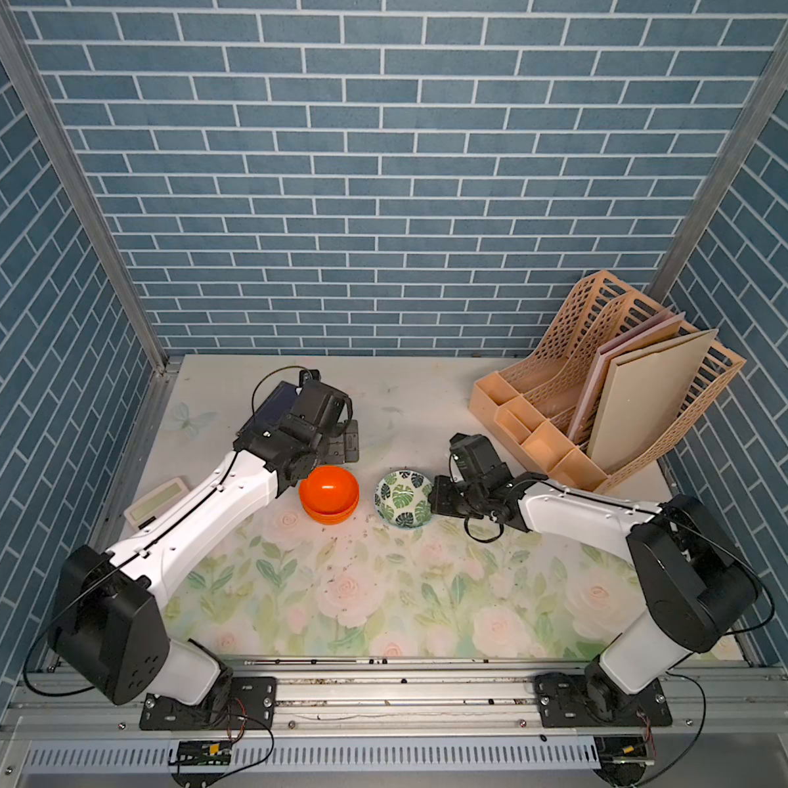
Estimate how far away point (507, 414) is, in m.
1.05
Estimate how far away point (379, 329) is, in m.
1.20
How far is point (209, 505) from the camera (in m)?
0.49
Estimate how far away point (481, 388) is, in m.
1.06
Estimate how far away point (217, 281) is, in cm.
109.0
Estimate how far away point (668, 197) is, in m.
0.95
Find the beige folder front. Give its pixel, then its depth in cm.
(645, 389), 96.5 cm
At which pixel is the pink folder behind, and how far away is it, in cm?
(582, 423), 94.0 cm
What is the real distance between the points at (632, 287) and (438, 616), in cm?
76.0
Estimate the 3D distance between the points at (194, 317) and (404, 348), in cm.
52.6
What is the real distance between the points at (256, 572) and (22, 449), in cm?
43.5
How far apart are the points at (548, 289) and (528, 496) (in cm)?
63.9
